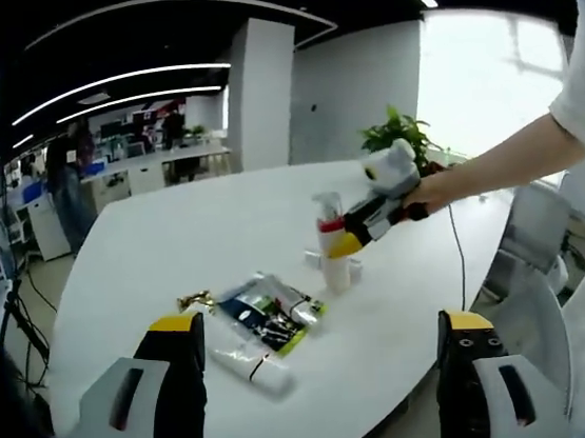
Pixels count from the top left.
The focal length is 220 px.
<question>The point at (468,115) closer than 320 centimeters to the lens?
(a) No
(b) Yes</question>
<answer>(b)</answer>
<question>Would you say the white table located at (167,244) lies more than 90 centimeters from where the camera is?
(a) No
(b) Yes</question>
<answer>(a)</answer>
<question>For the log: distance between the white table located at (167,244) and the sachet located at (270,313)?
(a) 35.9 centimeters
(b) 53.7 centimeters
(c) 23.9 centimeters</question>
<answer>(a)</answer>
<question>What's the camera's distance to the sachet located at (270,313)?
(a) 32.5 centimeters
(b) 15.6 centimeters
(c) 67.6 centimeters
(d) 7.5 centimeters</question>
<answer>(a)</answer>
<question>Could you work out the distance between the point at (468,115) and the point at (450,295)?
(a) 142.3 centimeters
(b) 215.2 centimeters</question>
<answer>(b)</answer>
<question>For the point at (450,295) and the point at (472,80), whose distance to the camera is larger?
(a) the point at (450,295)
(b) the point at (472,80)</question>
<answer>(b)</answer>
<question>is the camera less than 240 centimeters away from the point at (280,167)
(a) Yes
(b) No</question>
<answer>(a)</answer>
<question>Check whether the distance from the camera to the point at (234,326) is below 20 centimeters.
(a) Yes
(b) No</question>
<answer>(b)</answer>
